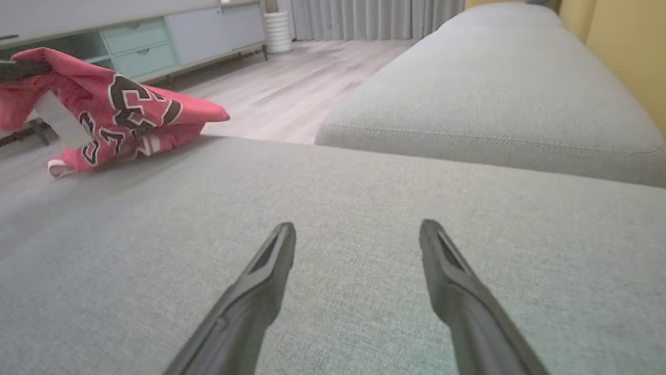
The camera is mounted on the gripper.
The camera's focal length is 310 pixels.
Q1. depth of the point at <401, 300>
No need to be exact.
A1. Around 0.17 metres

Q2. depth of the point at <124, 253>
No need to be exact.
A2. Around 0.24 metres

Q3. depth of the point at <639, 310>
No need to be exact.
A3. Around 0.14 metres

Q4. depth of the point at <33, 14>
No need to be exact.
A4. Around 1.76 metres

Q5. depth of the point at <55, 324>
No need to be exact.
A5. Around 0.19 metres

